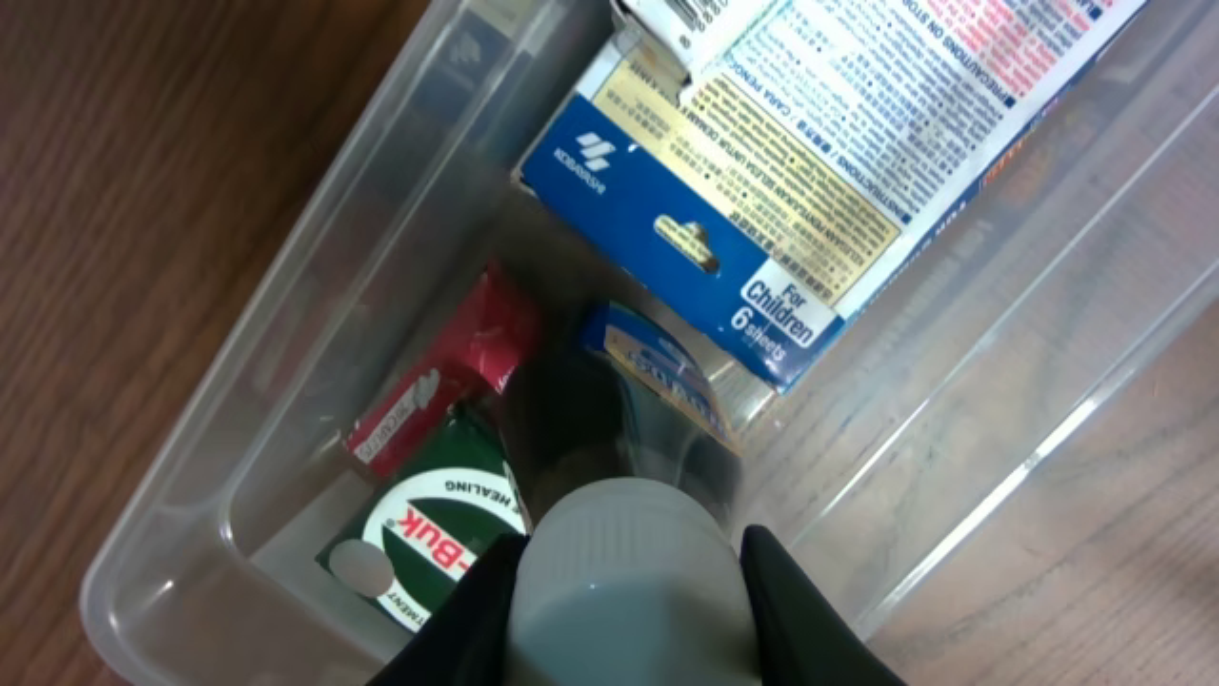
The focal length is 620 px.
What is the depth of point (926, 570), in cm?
22.8
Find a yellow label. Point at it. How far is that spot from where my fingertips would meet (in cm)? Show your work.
Where the fingertips would meet: pixel (607, 563), depth: about 9.5 cm
Yellow label: pixel (747, 164), depth: about 17.0 cm
Forward = object depth - fingertip depth = 17.0 - 9.5 = 7.5 cm
Right of the fingertips: about 3.8 cm
Down from the fingertips: about -8.3 cm
Total distance = sqrt(forward^2 + right^2 + down^2) = sqrt(7.5^2 + 3.8^2 + (-8.3)^2) = 11.8 cm
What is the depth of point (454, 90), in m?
0.115
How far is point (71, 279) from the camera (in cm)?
21.7
